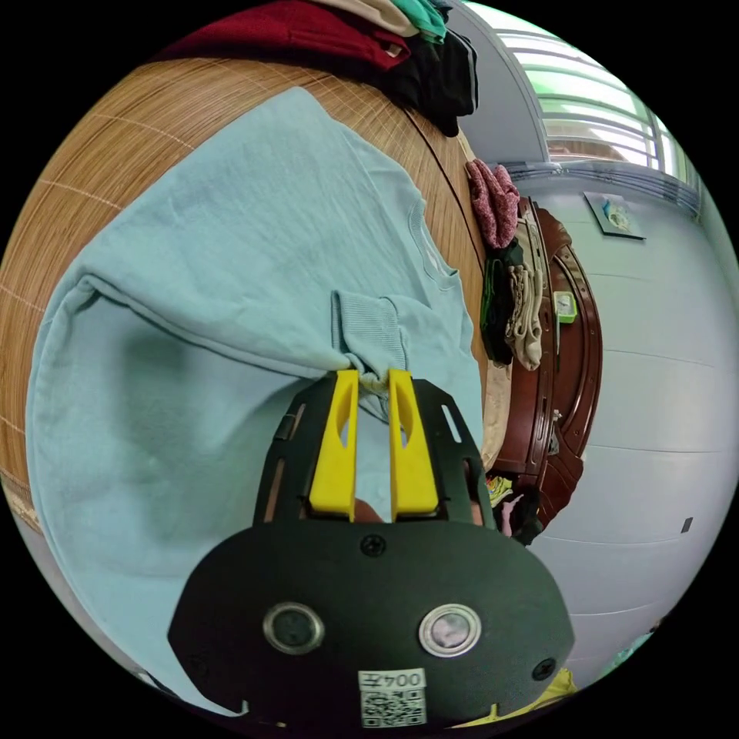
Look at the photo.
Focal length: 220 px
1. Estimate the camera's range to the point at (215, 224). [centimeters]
approx. 11.0 cm
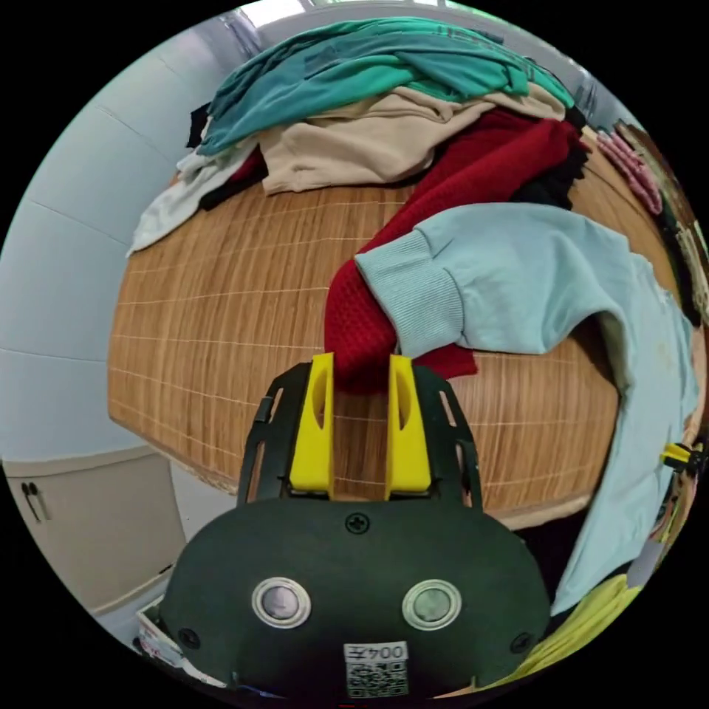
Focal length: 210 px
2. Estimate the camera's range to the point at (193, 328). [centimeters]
approx. 30.8 cm
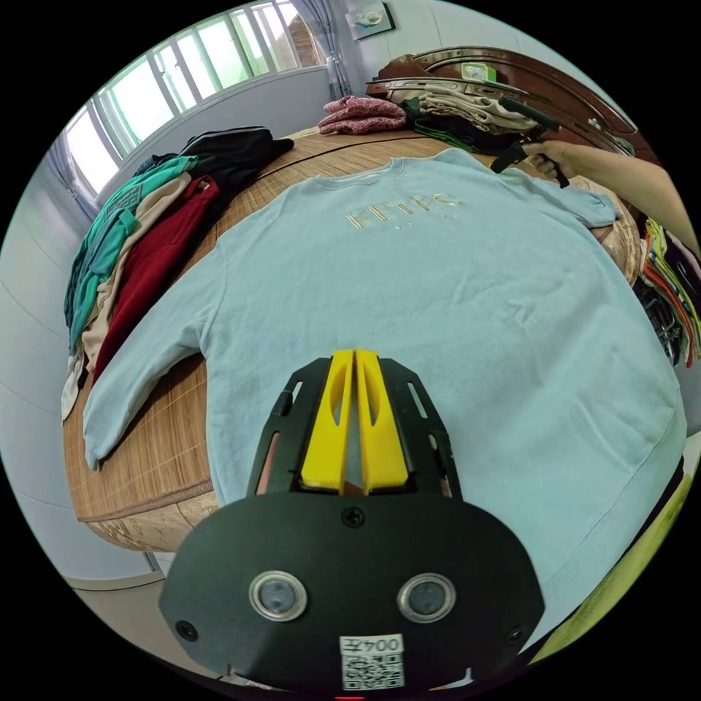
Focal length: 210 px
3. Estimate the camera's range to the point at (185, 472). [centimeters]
approx. 19.2 cm
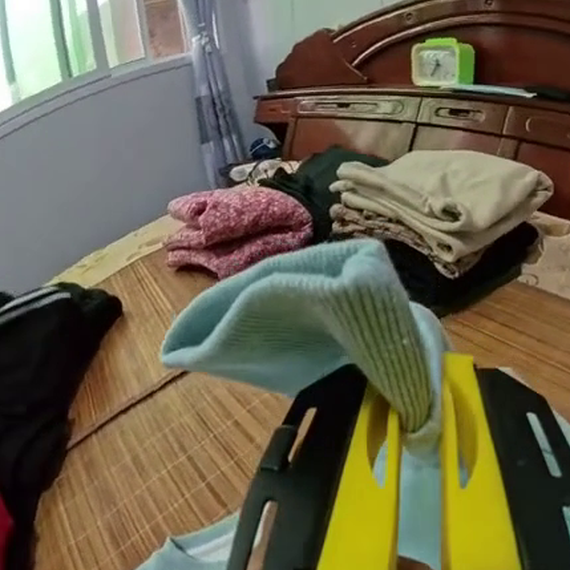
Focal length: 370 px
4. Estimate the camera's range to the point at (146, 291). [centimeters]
approx. 118.4 cm
